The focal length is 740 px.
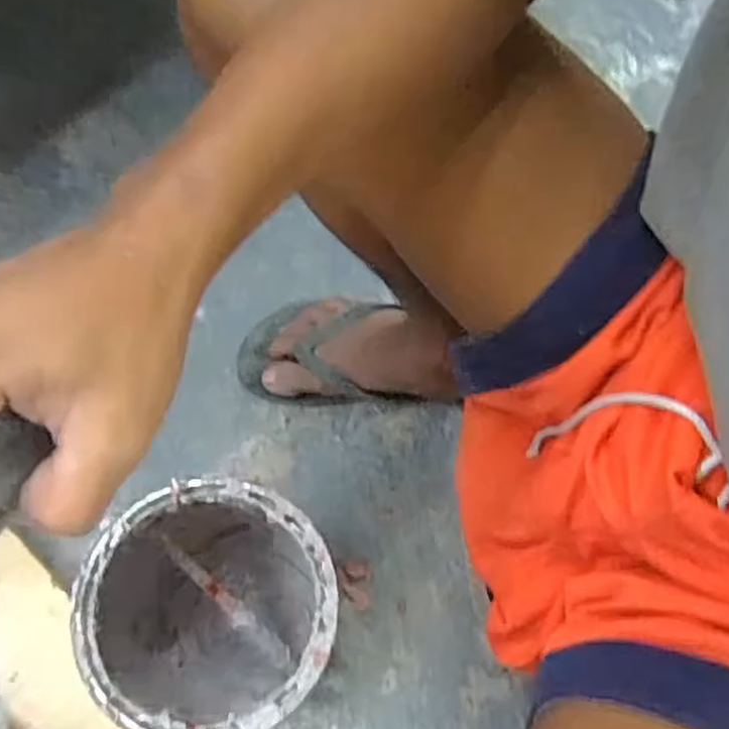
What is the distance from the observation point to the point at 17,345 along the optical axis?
8.76 inches

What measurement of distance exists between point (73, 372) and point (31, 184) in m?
0.664

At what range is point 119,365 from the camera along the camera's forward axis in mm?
244

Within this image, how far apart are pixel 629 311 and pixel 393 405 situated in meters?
0.342

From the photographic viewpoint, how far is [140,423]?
0.817 feet

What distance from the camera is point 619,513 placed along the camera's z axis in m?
0.402

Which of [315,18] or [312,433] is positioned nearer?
[315,18]

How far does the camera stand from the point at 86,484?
9.45 inches

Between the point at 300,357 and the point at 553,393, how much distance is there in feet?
1.002

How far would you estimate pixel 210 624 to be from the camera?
64.8 cm

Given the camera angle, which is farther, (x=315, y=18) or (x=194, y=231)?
(x=315, y=18)

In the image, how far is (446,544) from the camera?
69.4cm

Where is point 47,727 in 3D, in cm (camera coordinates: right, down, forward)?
(-24.8, 28.5, 57.1)

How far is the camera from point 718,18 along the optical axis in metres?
0.280

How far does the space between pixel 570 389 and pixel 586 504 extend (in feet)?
0.239

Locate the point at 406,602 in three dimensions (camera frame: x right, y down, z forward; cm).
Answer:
(3.9, 21.7, 66.7)

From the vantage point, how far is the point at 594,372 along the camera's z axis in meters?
0.438

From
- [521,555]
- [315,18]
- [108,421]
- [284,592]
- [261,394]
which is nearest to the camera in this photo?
[108,421]

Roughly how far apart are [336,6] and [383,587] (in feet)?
1.673

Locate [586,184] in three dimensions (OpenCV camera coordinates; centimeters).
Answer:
(13.1, -10.6, 43.7)

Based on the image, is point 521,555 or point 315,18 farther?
point 521,555

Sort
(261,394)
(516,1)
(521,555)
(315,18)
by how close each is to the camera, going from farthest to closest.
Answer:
(261,394), (521,555), (516,1), (315,18)

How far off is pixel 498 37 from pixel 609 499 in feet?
0.814
